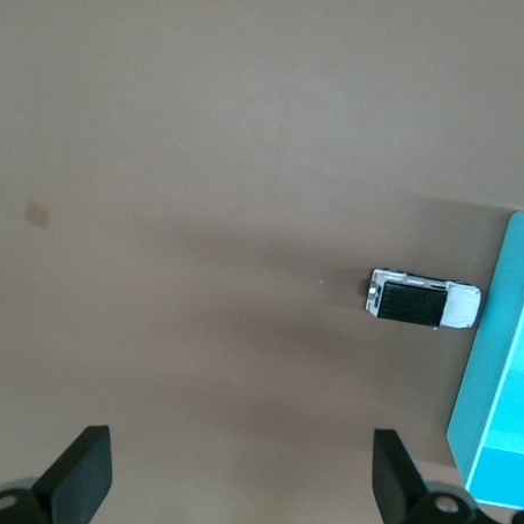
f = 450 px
If the white jeep toy were slid left in the camera's view with the gripper held still, would the two get closer? -> yes
Coming at the white jeep toy from the side opposite the gripper: is that from the left or right in the image? -> right
